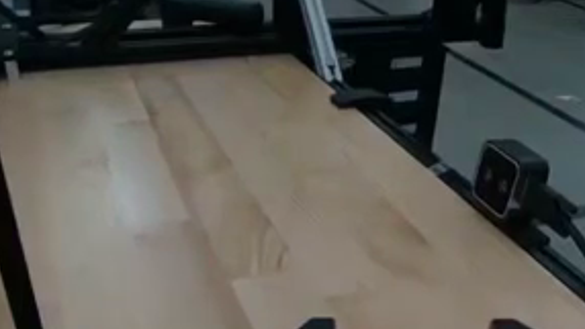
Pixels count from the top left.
Out of the point at (508, 84) and the point at (551, 283), which one is the farther away? Format: JSON
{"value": "point at (508, 84)"}

Which of the two, the point at (547, 217) or the point at (117, 58), is further from the camera? Format: JSON
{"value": "point at (117, 58)"}

Between the point at (316, 133) and the point at (117, 58), how far is it in cm? Format: JSON
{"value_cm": 29.4}

what is distance of the point at (238, 23) to the camera
[cm] Format: JSON
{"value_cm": 87.8}

is the point at (244, 270) nearer to camera compared to the point at (316, 133)
Format: JSON
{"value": true}

